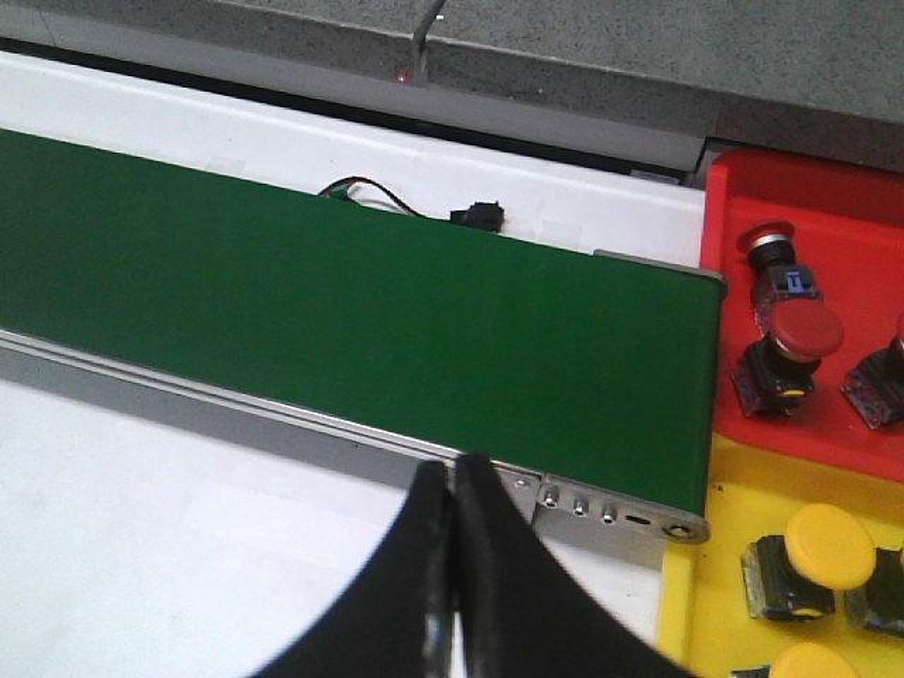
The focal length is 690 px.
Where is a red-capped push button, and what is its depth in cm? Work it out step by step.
Position in the image: (808, 332)
Endpoints: (775, 339), (838, 318)
Span in the image = √((838 − 775)² + (339 − 318)²) = 66 px
Physical span ≈ 3.7 cm
Distance from the camera = focal length × physical span / span in the image = 690 × 3.7 / 66 = 38.7 cm
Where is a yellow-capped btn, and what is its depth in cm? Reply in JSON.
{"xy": [824, 554], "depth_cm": 30.7}
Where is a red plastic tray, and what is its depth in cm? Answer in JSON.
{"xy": [845, 208], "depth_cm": 52.0}
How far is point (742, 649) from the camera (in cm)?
35.5
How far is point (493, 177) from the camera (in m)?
0.564
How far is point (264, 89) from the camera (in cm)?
62.3
